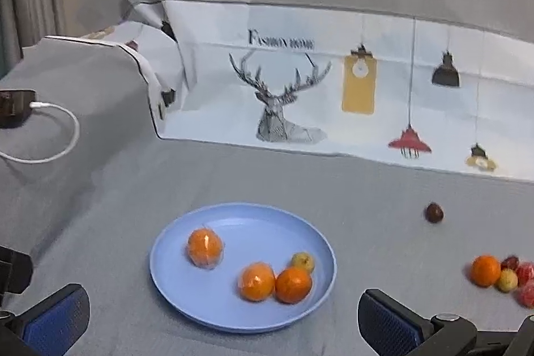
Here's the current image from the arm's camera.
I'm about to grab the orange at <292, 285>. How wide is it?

3.6 centimetres

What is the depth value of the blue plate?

50.7 centimetres

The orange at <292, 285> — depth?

40.5 centimetres

